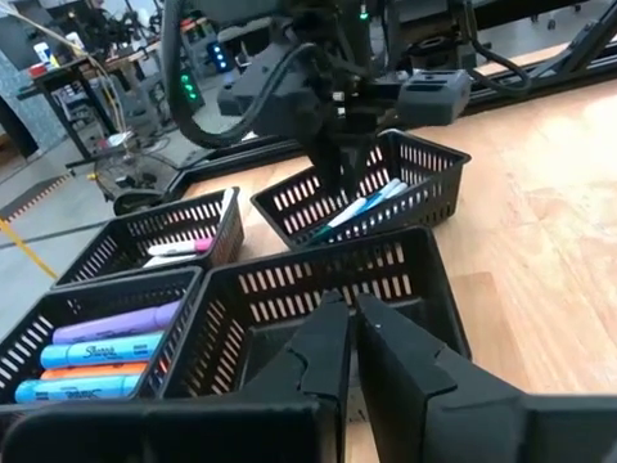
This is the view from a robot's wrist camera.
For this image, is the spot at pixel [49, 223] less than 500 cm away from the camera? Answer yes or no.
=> yes
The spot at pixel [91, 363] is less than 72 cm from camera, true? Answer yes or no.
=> yes
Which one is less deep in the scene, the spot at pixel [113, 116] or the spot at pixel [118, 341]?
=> spot at pixel [118, 341]
